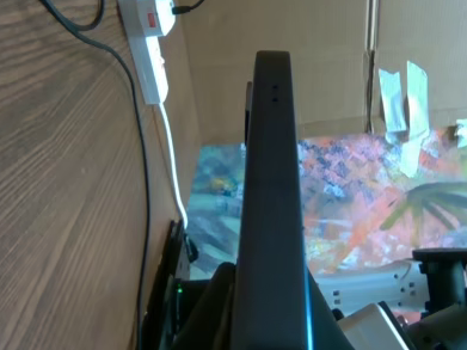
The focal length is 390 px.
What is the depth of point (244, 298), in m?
0.069
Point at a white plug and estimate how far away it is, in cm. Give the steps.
Pixel: (145, 5)
Endpoints: (124, 28), (172, 15)
Apparent size = √((172 − 124)² + (28 − 15)²) = 50 px
True size ≈ 6.2 cm
Depth = focal length × true size / apparent size = 390 × 6.2 / 50 = 48.4 cm
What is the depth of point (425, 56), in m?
0.945
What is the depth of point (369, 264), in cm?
127.2
